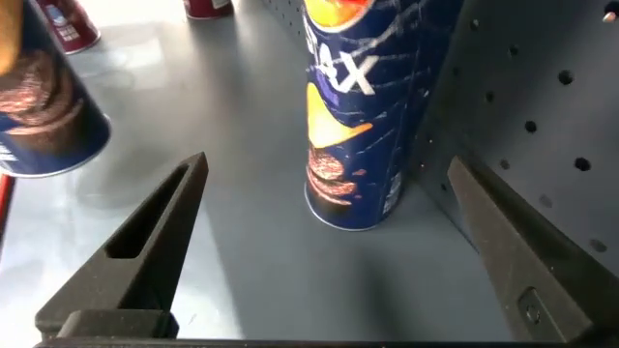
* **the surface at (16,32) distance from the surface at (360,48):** 6.3 inches
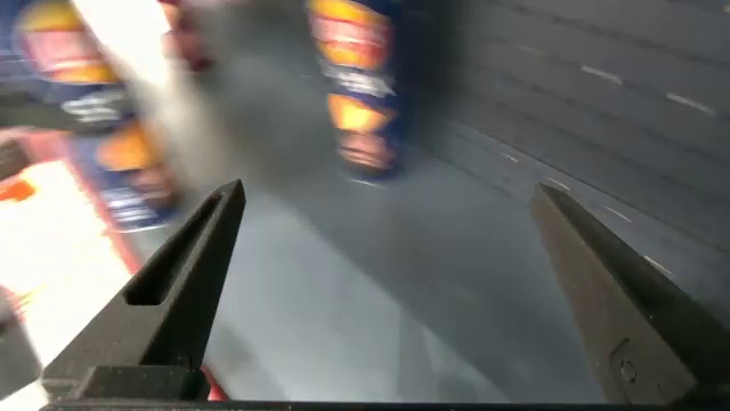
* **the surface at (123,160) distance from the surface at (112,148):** 0.5 inches
